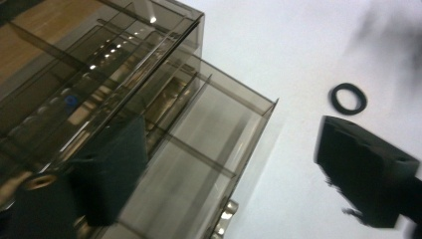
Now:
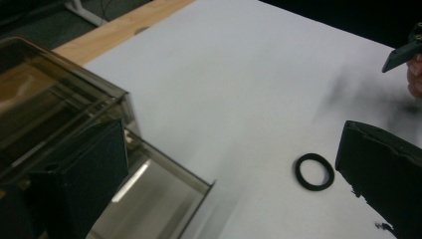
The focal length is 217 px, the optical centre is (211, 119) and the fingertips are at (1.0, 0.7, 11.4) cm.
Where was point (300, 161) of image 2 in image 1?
[335, 90]
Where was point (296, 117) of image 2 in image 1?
[329, 51]
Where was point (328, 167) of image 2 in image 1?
[361, 95]
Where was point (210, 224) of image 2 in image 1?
[262, 142]
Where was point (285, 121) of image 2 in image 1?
[319, 55]
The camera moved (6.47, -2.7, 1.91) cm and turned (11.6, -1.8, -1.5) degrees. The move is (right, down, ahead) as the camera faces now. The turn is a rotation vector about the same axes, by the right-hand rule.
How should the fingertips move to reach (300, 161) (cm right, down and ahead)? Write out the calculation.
Same point in image 1: (335, 90)
Lens distortion: small
With the camera's turn undone = (335, 90) rotated by (-11.6, 1.8, 1.5) degrees = (344, 137)
Parallax in x = 344 - 300 = 44 px
Pixels from centre = 344 - 211 = 133 px
Depth = (focal length * move right - pixels from centre * move ahead) / parallax = (217 * 6.47 - 133 * 1.91) / 44 = (1403.99 - 254.03) / 44 = 1149.96 / 44 = 26.1 cm
Right of the camera = (x - centre x) * depth / focal length = (300 - 211) * 26.1 / 217 = 10.7 cm
Down from the camera = (y - centre y) * depth / focal length = (161 - 119) * 26.1 / 217 = 5.1 cm
From the fingertips = (right, down, depth) - fingertips = (10.7, 5.1, 26.1) - (1.0, 0.7, 11.4) = (9.7, 4.4, 14.7) cm
Would closing now pinch that exact spot? no
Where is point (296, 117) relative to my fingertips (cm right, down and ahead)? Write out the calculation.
Same point in image 1: (329, 51)
Lens distortion: small
With the camera's turn undone = (329, 51) rotated by (-11.6, 1.8, 1.5) degrees = (334, 99)
Parallax in x = 334 - 296 = 38 px
Pixels from centre = 334 - 211 = 123 px
Depth = (focal length * move right - pixels from centre * move ahead) / parallax = (217 * 6.47 - 123 * 1.91) / 38 = (1403.99 - 234.93) / 38 = 1169.06 / 38 = 30.8 cm
Right of the camera = (x - centre x) * depth / focal length = (296 - 211) * 30.8 / 217 = 12.1 cm
Down from the camera = (y - centre y) * depth / focal length = (117 - 119) * 30.8 / 217 = -0.3 cm
From the fingertips = (right, down, depth) - fingertips = (12.1, -0.3, 30.8) - (1.0, 0.7, 11.4) = (11.1, -1.0, 19.4) cm
Would closing now pinch that exact spot? no
